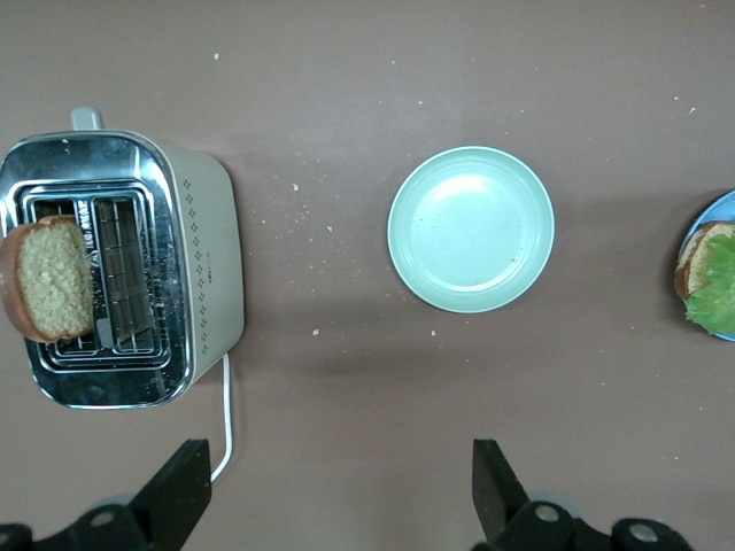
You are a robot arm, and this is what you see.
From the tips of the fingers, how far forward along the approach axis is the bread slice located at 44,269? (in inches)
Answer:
8.0 inches
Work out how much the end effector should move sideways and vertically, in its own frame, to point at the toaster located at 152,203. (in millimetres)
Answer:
174 millimetres to the left / 108 millimetres up
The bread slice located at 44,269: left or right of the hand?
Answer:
Left
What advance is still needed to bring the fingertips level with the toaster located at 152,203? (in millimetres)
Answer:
218 millimetres
